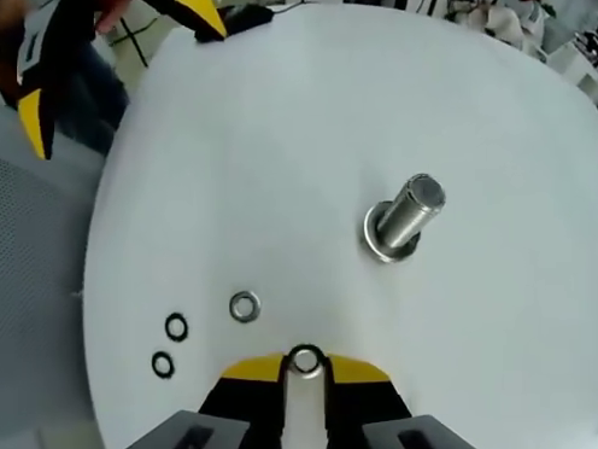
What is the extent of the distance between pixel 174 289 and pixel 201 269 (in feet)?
0.078

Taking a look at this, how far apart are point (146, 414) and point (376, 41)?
43.5 centimetres

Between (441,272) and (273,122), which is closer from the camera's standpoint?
(441,272)

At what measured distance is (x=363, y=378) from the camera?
0.285 feet

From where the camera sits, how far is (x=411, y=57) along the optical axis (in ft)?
0.787

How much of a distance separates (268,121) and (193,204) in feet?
0.294

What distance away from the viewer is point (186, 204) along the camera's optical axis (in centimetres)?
17.2

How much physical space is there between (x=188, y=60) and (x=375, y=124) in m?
0.237

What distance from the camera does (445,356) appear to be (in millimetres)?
127

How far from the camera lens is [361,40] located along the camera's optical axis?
0.251 m

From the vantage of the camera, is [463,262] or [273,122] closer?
[463,262]

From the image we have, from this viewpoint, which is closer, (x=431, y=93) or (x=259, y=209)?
(x=259, y=209)

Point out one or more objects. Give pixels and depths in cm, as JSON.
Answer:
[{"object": "upright bolt", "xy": [405, 219], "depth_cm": 11.0}, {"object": "table", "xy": [263, 118], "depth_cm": 19.9}]

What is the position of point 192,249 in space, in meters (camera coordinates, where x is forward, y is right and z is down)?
(0.159, -0.071, 0.016)

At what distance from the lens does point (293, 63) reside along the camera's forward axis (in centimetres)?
23.0

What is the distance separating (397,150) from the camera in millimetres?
184

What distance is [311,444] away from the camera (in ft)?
0.363

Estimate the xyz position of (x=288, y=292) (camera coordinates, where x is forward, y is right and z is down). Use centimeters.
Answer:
(14.7, -0.6, 4.0)
